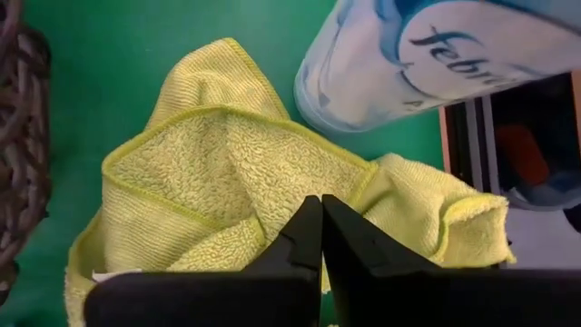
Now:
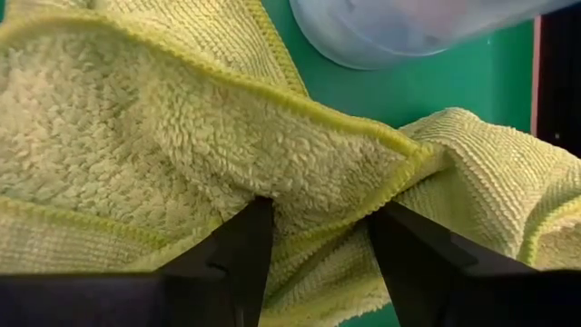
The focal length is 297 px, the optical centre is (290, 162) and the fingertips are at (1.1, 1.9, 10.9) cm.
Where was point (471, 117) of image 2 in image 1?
[398, 157]
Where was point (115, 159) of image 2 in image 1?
[203, 179]
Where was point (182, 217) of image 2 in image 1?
[234, 215]
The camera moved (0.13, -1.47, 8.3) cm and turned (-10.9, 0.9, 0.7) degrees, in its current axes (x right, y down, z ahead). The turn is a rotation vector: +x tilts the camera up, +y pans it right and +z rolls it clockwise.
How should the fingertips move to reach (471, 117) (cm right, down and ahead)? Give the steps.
In image 1: (398, 157)
Lens distortion: small
Corrected for the turn = (398, 157) rotated by (10.9, -0.9, -0.7) degrees = (395, 98)
Shift in x = 395 - 471 = -76 px
Pixels from centre = 395 - 290 = 105 px
Depth = (focal length × move right - pixels from centre × move ahead) / shift = (297 × 0.13 - 105 × 8.3) / (-76) = (38.61 - 871.5) / (-76) = -832.89 / (-76) = 11.0 cm
Right of the camera = (x - centre x) × depth / focal length = (471 - 290) × 11.0 / 297 = 6.7 cm
Down from the camera = (y - centre y) × depth / focal length = (117 - 162) × 11.0 / 297 = -1.7 cm
Offset = (right, down, depth) - fingertips = (6.7, -1.7, 11.0) - (1.1, 1.9, 10.9) = (5.6, -3.6, 0.1) cm
Between the fingers? no
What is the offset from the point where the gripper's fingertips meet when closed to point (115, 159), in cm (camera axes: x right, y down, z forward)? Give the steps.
In image 1: (203, 179)
Lens distortion: small
Corrected for the turn = (203, 179) rotated by (10.9, -0.9, -0.7) degrees = (197, 123)
Shift in x = 197 - 115 = 82 px
Pixels from centre = 197 - 290 = -93 px
Depth = (focal length × move right - pixels from centre × move ahead) / shift = (297 × 0.13 - (-93) × 8.3) / 82 = (38.61 - (-771.9)) / 82 = 810.51 / 82 = 9.9 cm
Right of the camera = (x - centre x) × depth / focal length = (115 - 290) × 9.9 / 297 = -5.8 cm
Down from the camera = (y - centre y) × depth / focal length = (159 - 162) × 9.9 / 297 = -0.1 cm
Offset = (right, down, depth) - fingertips = (-5.8, -0.1, 9.9) - (1.1, 1.9, 10.9) = (-6.9, -2.0, -1.0) cm
Between the fingers? no
